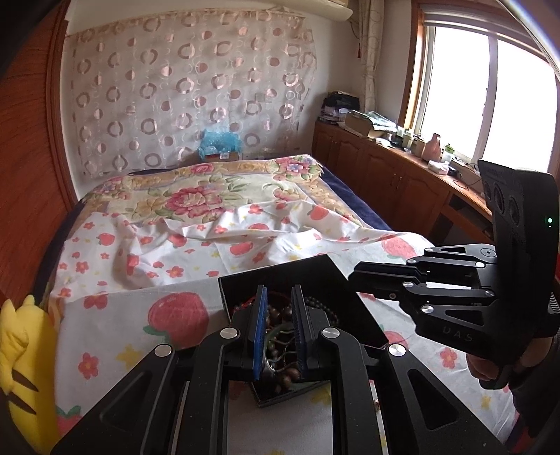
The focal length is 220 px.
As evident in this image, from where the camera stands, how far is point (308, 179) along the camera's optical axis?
4.033ft

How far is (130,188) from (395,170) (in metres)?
1.682

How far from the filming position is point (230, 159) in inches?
66.07

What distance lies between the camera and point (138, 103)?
122.7 centimetres

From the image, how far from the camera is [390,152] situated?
1308 mm

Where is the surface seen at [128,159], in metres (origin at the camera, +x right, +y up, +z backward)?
(-1.343, 0.701, -1.478)

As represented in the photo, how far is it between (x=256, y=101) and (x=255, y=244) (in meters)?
1.591

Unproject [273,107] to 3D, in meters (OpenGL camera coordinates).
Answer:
(-0.062, 1.212, -1.739)

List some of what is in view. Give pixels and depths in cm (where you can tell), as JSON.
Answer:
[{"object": "rose-patterned blanket", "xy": [196, 200], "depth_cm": 95.1}, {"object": "yellow plush toy", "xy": [21, 364]}, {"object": "box", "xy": [345, 308], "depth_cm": 22.1}]

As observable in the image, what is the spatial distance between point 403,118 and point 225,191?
166.7 centimetres

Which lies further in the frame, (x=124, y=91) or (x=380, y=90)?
(x=380, y=90)

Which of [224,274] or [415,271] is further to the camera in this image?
[224,274]

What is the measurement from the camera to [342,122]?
172.9cm

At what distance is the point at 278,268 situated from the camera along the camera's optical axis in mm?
230

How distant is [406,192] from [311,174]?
0.680 m

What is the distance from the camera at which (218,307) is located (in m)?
0.243

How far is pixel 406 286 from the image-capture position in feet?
0.403

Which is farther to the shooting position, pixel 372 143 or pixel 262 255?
pixel 372 143
